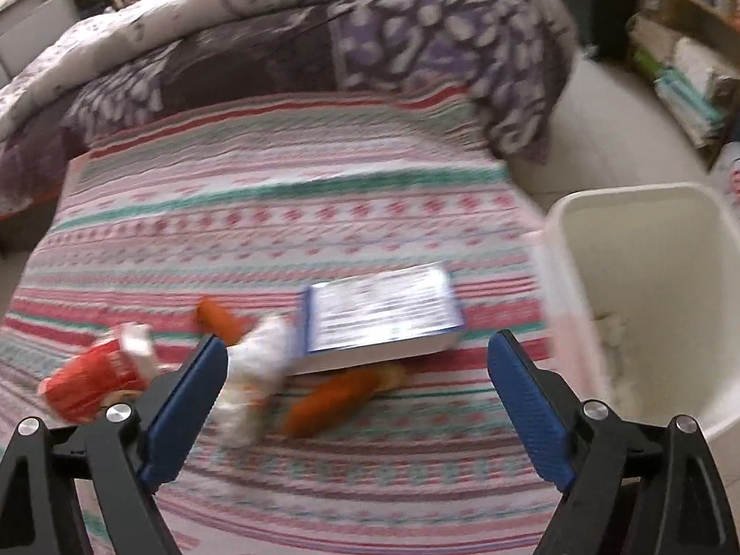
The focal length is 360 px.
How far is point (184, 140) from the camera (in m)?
0.415
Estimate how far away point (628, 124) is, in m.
0.682
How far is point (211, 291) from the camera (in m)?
0.270
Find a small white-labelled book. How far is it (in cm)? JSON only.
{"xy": [401, 312], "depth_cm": 20.4}
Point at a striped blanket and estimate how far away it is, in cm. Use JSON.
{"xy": [421, 505], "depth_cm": 15.6}
